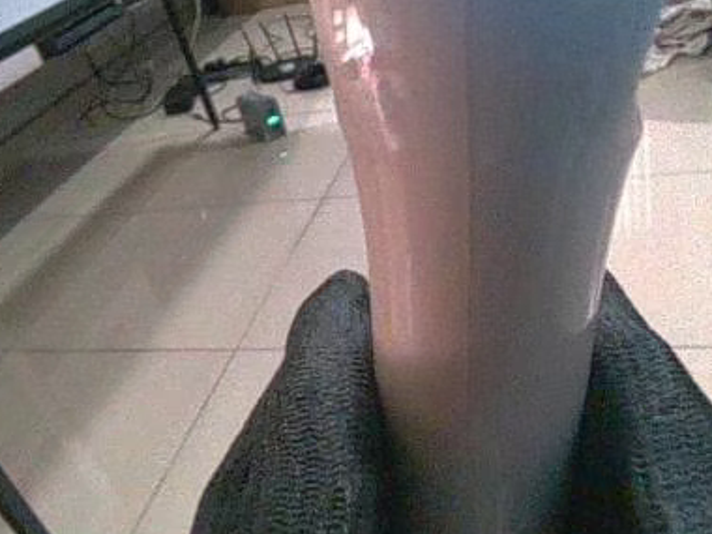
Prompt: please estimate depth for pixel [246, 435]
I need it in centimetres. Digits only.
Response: 6.7

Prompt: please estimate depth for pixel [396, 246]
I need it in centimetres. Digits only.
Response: 6.1

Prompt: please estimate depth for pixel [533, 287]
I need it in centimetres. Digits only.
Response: 5.8

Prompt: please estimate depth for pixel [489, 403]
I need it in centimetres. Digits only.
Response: 6.3

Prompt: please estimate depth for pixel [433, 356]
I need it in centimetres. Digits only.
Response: 6.3

